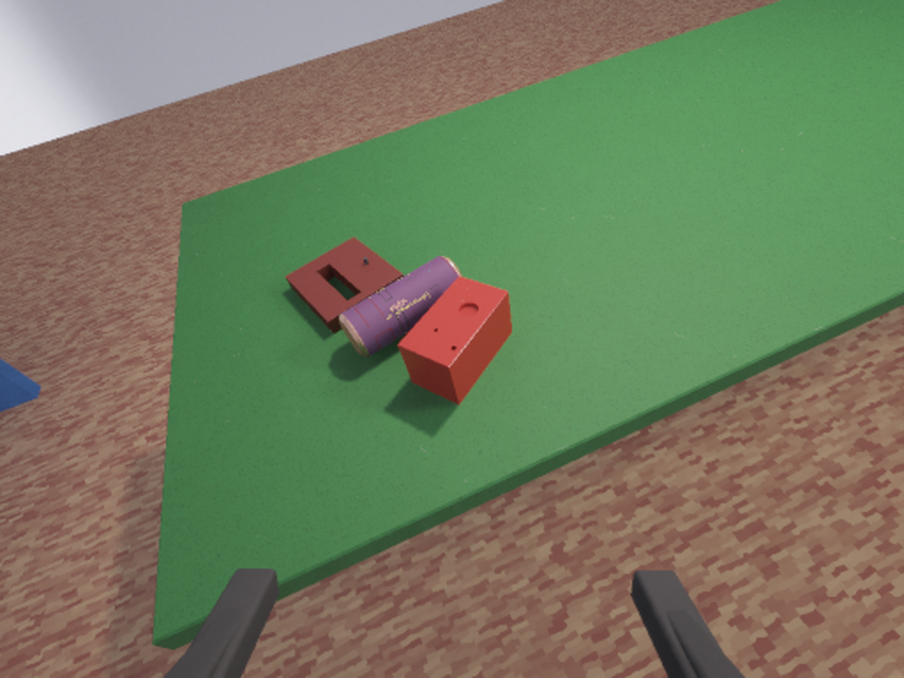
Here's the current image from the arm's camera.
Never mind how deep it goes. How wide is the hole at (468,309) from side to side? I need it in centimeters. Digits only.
2
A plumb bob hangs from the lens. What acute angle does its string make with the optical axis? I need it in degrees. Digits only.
43
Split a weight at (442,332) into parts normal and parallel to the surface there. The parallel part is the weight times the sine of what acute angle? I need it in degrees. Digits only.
0
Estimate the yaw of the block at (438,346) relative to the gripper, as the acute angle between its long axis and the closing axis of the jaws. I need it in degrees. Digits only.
56
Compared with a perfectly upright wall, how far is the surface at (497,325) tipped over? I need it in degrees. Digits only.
0
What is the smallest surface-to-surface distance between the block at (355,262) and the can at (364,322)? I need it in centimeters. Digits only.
2
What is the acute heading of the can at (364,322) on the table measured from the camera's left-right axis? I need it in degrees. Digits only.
36
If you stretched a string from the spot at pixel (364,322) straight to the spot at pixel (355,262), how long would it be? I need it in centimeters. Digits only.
14
